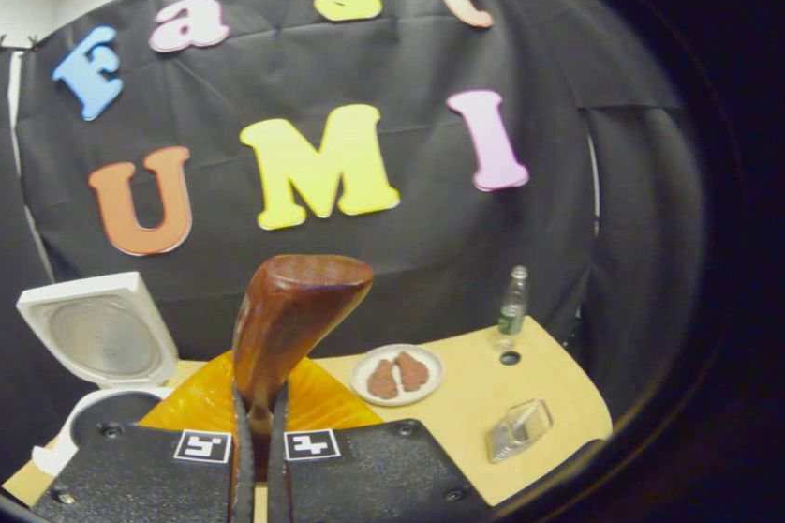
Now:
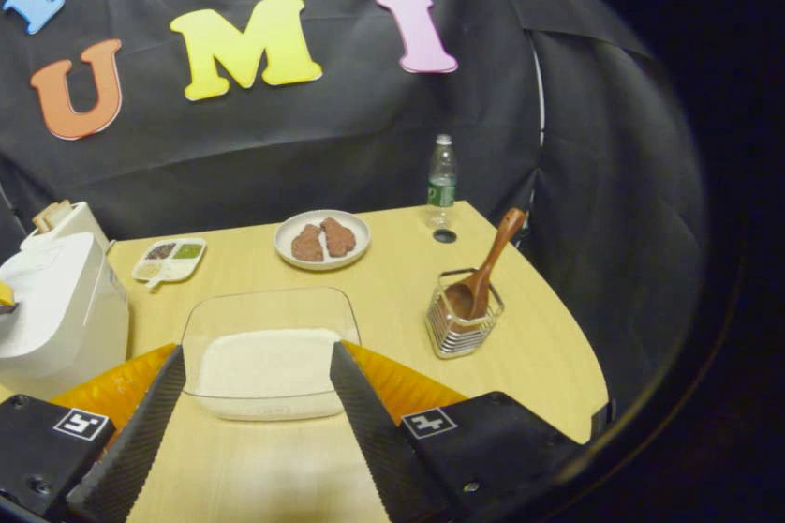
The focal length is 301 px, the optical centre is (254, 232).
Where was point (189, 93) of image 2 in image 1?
[263, 221]
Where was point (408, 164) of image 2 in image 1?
[475, 282]
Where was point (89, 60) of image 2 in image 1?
[154, 168]
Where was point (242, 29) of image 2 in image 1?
[317, 146]
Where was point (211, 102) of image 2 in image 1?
[286, 232]
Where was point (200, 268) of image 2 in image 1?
hidden
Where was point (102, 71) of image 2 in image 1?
[169, 184]
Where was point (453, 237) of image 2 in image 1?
[518, 357]
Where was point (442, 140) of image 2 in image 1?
[517, 272]
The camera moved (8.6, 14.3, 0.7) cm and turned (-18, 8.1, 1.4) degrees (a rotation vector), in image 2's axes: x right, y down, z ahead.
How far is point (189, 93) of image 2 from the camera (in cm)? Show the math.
Match in image 1: (263, 221)
Lens distortion: too large to triangulate
Depth ~ 68.6 cm
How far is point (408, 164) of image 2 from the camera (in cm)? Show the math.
Match in image 1: (475, 282)
Lens distortion: too large to triangulate
Depth ~ 73.5 cm
